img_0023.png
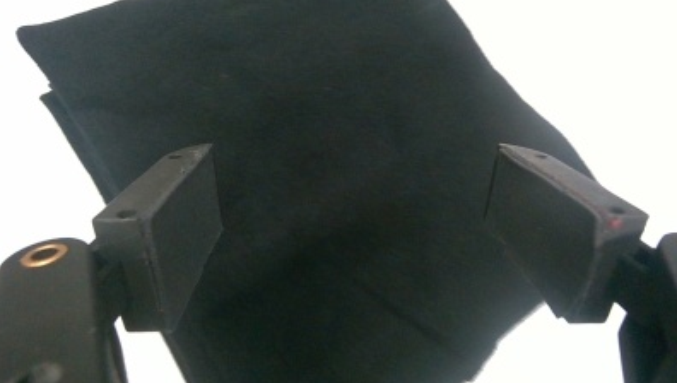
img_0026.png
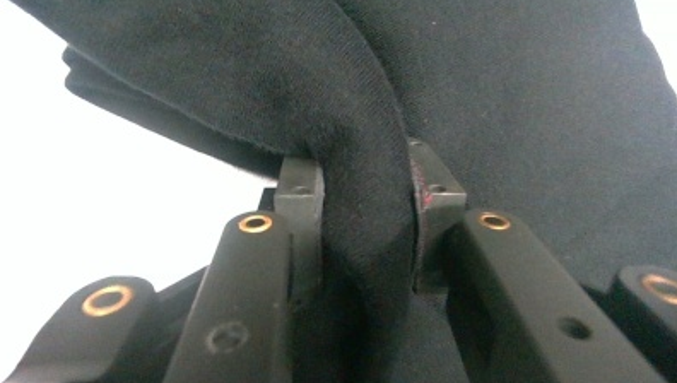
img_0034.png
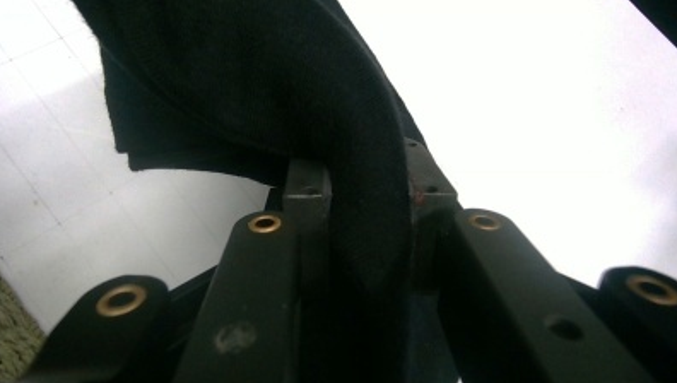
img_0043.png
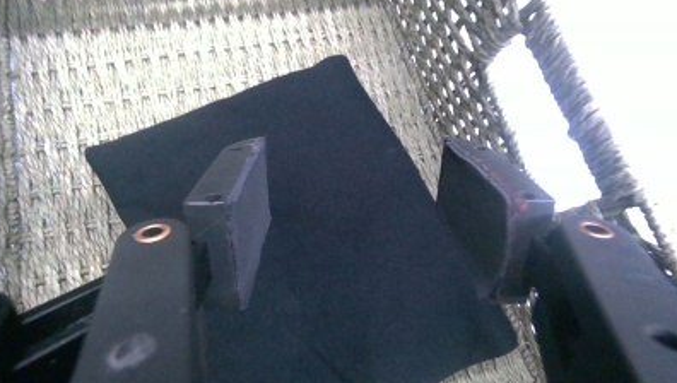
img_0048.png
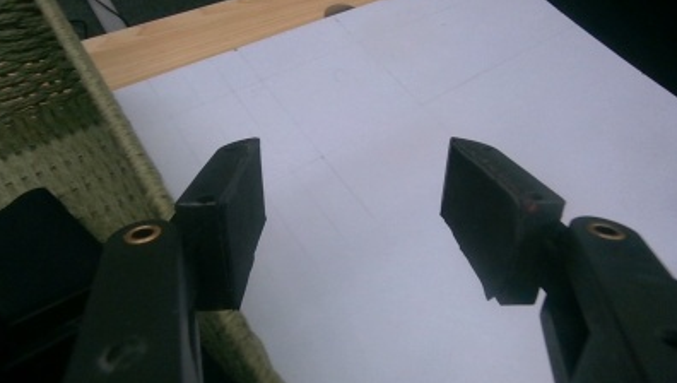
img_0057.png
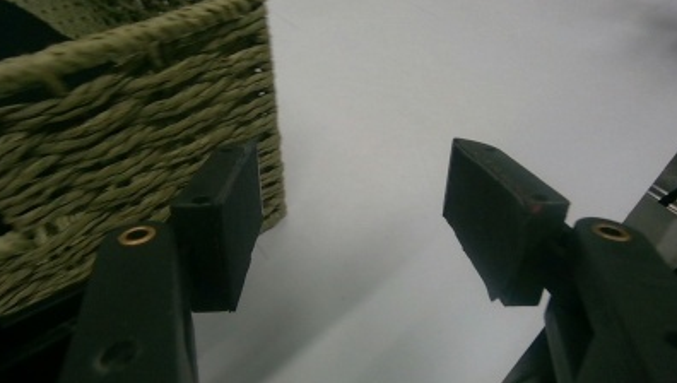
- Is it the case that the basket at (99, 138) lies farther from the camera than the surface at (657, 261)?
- Yep
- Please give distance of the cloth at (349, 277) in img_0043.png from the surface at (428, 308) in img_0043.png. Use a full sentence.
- From the cloth at (349, 277) in img_0043.png to the surface at (428, 308) in img_0043.png it is 2 in.
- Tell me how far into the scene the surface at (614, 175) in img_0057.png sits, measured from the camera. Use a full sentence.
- The estimated depth of the surface at (614, 175) in img_0057.png from the camera is 9 in.
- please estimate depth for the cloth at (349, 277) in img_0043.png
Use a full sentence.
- By my estimate, the cloth at (349, 277) in img_0043.png is 8 in from the camera.
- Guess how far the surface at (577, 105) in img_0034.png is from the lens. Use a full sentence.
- The camera is separated from the surface at (577, 105) in img_0034.png by 12 in.
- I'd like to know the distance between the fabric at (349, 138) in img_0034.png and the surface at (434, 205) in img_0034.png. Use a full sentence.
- Measured point to point, the fabric at (349, 138) in img_0034.png and the surface at (434, 205) in img_0034.png are 1 in apart.
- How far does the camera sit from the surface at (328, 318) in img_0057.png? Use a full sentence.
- The surface at (328, 318) in img_0057.png lies at roughly 7 in from the camera.
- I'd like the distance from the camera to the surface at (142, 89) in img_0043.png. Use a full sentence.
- The depth at the surface at (142, 89) in img_0043.png is 9 in.
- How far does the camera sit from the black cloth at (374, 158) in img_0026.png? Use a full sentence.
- The depth at the black cloth at (374, 158) in img_0026.png is 3 in.
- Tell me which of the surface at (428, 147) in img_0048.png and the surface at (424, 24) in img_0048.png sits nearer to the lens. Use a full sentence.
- Comparing the surface at (428, 147) in img_0048.png and the surface at (424, 24) in img_0048.png, the smaller distance from the camera belongs to the surface at (428, 147) in img_0048.png.
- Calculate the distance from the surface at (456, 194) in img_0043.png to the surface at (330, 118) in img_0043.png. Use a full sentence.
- Going straight from the surface at (456, 194) in img_0043.png to the surface at (330, 118) in img_0043.png covers 5 in.
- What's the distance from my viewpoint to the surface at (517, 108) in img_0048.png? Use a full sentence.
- The surface at (517, 108) in img_0048.png is at a depth of 15 in.
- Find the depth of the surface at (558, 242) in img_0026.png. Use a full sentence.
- The camera is separated from the surface at (558, 242) in img_0026.png by 5 in.
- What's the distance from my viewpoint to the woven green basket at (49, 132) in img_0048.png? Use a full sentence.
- Relative to the camera, the woven green basket at (49, 132) in img_0048.png sits at a depth of 11 in.
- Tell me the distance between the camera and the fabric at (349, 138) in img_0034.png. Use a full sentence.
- The fabric at (349, 138) in img_0034.png appears at a camera distance of 4 in.
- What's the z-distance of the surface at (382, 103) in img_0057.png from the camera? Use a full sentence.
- The surface at (382, 103) in img_0057.png is at a depth of 10 in.
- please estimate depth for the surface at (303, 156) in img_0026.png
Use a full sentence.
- The surface at (303, 156) in img_0026.png lies at roughly 4 in from the camera.
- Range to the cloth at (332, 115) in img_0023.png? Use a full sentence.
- The estimated depth of the cloth at (332, 115) in img_0023.png from the camera is 6 in.
